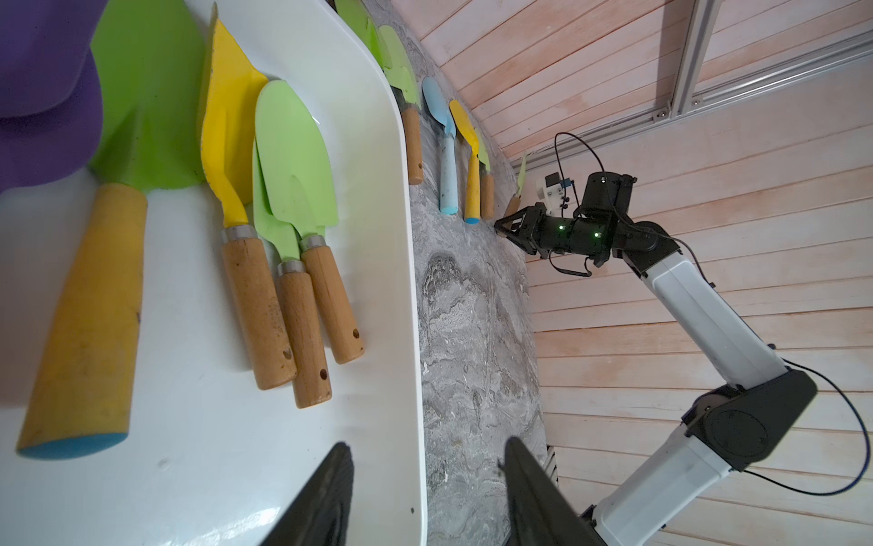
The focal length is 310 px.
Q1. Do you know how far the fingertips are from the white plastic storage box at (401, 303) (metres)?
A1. approximately 0.133 metres

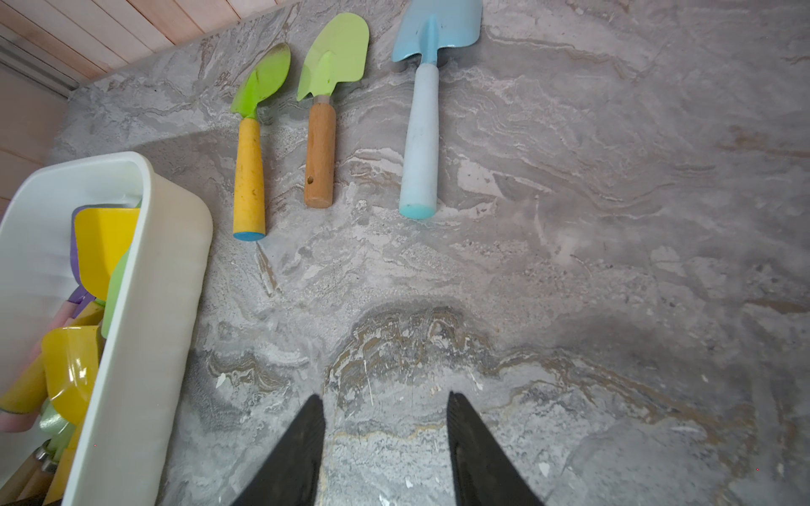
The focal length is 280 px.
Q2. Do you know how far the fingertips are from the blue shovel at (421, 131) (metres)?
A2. approximately 0.157 metres

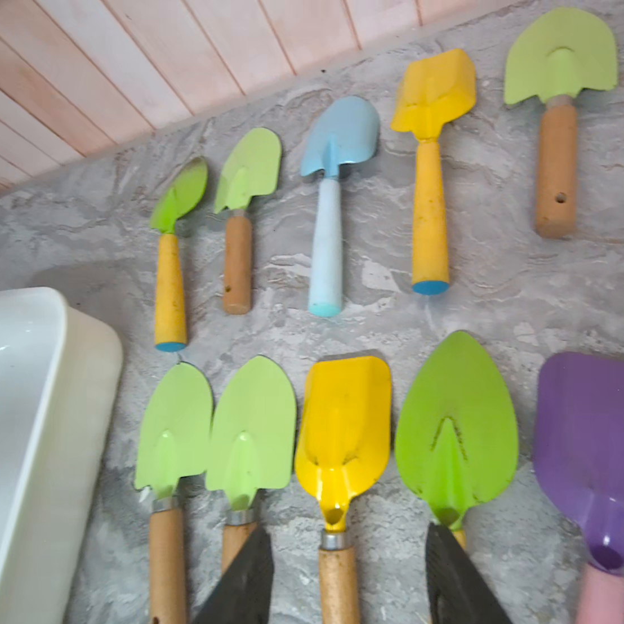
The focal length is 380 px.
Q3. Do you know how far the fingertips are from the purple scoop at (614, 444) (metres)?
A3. approximately 0.166 metres

